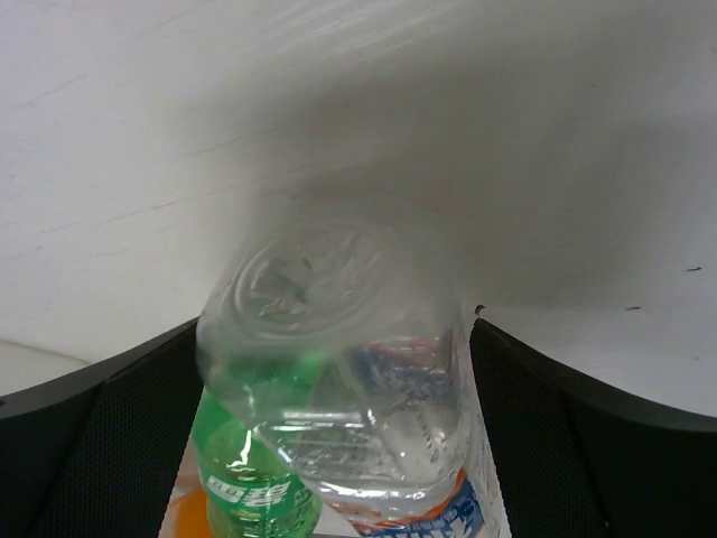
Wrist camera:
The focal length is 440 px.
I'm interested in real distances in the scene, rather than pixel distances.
The Euclidean distance from the point at (x=534, y=405) to the point at (x=332, y=172) measures 8.2 centimetres.
Looking at the point at (x=332, y=172) and the point at (x=590, y=135), the camera sits closer to the point at (x=590, y=135).
Looking through the camera, the point at (x=354, y=89) is about 11.0 centimetres away.
The estimated depth of the point at (x=534, y=405) from the camera is 9.4 centimetres.
